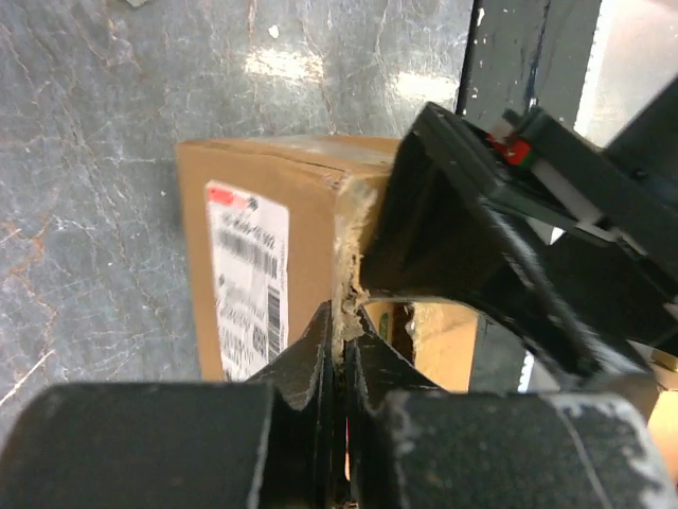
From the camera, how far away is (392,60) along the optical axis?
31.4 cm

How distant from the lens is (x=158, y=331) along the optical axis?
314 millimetres

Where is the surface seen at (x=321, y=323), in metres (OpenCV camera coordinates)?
(-0.007, 0.019, 0.118)

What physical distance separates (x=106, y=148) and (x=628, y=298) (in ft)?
1.018

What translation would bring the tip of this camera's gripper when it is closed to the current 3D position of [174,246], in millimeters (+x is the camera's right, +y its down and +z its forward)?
(-123, -26, 153)

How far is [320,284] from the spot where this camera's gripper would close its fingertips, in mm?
11

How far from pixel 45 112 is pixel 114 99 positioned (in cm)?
4.2

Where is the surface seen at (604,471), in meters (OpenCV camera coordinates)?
(0.019, 0.016, 0.030)

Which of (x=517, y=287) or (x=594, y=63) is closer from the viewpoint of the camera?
(x=517, y=287)

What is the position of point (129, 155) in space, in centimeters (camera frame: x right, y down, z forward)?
(-14.6, -6.8, 28.0)

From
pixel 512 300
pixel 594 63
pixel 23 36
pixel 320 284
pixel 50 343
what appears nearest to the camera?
pixel 512 300

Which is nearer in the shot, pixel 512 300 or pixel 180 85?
pixel 512 300

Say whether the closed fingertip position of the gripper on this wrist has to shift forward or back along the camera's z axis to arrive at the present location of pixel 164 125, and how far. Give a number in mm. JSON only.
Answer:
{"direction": "forward", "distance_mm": 132}

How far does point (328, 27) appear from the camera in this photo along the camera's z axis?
29.5 centimetres

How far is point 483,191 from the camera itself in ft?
0.360

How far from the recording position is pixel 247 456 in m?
0.031

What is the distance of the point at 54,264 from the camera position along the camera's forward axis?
0.283 meters

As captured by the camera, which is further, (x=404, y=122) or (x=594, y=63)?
(x=594, y=63)

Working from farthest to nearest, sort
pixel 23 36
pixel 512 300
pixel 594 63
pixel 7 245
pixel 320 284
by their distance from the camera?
pixel 594 63 → pixel 7 245 → pixel 23 36 → pixel 320 284 → pixel 512 300

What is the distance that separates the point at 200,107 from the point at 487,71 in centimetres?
22.7

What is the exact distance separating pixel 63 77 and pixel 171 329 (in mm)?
183

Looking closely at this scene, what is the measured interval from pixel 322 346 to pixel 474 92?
30.4 centimetres

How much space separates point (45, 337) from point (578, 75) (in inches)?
18.68

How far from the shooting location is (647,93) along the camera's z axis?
0.391 meters

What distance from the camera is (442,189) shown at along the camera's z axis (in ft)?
0.452

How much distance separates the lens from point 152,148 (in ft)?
0.927

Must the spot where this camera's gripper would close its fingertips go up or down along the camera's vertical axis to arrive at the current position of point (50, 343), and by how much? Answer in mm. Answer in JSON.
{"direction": "down", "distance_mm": 44}
